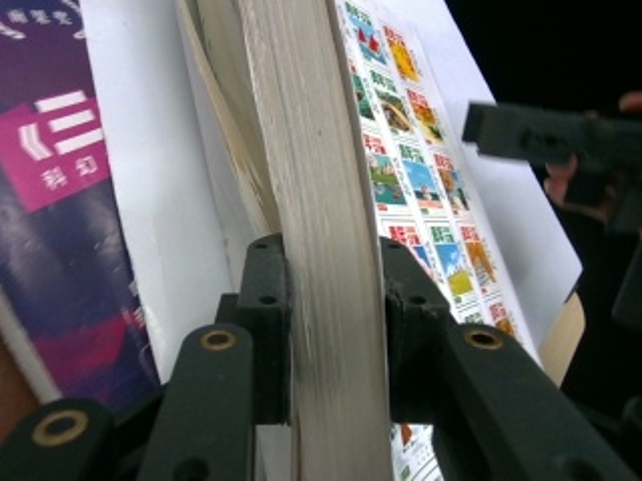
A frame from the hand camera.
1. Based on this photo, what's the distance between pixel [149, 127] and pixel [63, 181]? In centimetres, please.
3.6 centimetres.
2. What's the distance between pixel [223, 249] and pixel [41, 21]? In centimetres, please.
8.7 centimetres.
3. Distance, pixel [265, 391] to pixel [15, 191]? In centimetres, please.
8.3 centimetres.
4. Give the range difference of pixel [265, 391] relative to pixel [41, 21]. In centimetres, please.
-4.4 centimetres.
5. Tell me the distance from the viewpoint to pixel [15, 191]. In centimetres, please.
10.4 centimetres.
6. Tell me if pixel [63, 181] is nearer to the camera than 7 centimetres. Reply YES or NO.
NO.
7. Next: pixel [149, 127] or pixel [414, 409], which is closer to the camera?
Pixel [414, 409].
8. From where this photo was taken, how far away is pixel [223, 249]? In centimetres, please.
13.9 centimetres.
